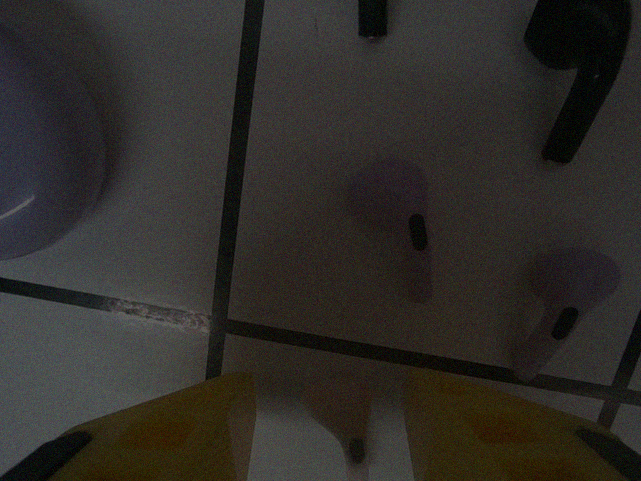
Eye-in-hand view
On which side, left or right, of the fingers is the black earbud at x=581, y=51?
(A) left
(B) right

(B)

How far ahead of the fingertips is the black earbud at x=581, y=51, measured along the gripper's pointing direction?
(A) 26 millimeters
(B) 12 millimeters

(B)

